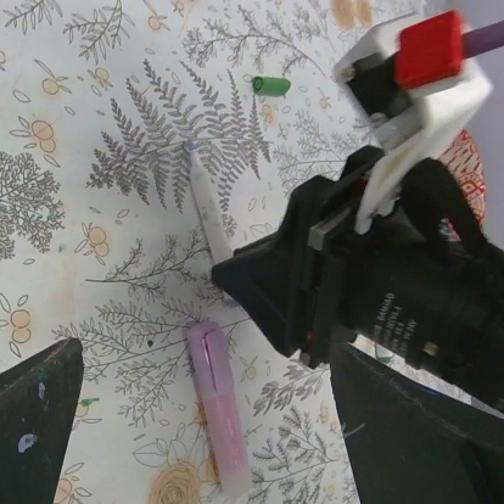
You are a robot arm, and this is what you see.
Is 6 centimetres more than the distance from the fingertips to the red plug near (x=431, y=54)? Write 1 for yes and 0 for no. 0
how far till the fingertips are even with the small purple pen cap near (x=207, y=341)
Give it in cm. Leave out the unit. 8.4
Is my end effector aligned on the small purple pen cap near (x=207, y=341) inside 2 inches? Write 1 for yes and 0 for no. 0
